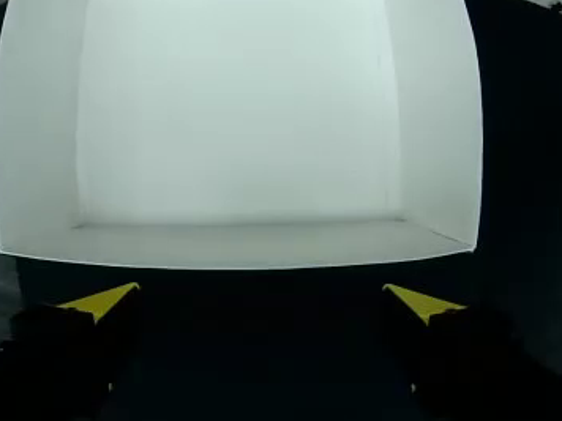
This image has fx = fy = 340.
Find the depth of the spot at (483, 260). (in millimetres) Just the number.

376

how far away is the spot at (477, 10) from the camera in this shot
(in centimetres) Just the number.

33.3

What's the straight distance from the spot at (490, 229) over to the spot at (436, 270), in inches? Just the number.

3.6

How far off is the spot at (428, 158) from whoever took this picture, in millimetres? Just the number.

288

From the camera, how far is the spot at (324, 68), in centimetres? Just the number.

33.1

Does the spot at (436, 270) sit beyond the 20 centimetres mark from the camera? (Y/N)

Y

